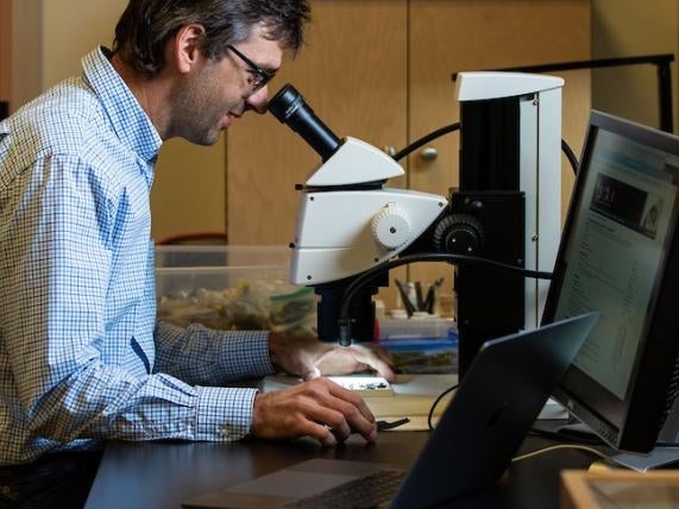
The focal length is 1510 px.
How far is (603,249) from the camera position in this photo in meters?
1.83

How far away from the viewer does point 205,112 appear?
2.31 metres

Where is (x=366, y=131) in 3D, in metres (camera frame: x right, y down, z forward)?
(0.06, -0.28, 3.45)

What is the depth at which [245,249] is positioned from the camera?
2.87m

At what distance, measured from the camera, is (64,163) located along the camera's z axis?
6.34 feet

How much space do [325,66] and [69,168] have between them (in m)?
1.57

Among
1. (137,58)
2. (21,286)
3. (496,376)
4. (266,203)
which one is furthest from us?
(266,203)

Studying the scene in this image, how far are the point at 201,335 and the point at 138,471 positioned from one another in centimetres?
63

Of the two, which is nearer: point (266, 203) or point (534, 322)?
point (534, 322)

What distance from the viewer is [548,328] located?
1582mm

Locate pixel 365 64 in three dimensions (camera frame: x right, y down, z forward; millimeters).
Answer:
(60, -433, 3445)

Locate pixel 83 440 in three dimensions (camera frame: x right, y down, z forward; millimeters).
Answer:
(-335, 244, 1985)

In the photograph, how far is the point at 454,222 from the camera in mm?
2129

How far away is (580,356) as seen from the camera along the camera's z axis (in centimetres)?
185

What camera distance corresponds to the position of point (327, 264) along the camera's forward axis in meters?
2.12

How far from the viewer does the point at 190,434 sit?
6.38ft

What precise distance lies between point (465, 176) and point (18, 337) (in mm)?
676

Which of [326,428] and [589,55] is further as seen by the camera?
[589,55]

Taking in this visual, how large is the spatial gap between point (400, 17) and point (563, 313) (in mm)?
1609

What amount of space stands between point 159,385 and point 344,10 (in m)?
1.68

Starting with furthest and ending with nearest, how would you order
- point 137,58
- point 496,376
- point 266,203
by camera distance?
point 266,203 > point 137,58 > point 496,376

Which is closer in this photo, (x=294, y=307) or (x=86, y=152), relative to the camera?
(x=86, y=152)

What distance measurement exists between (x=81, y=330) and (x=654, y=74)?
2.25 m
